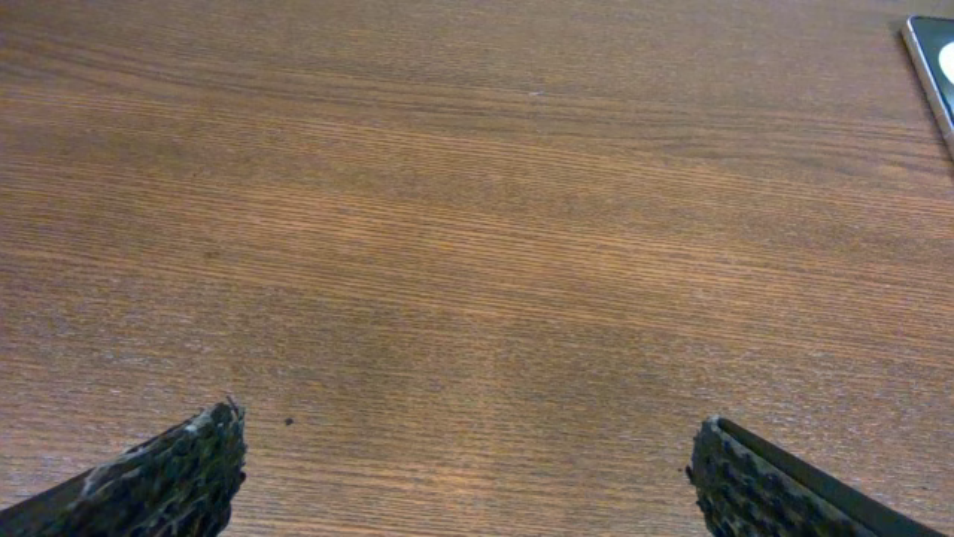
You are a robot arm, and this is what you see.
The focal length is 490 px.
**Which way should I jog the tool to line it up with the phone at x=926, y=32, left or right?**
right

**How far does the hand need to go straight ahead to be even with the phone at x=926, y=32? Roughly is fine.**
0.26m

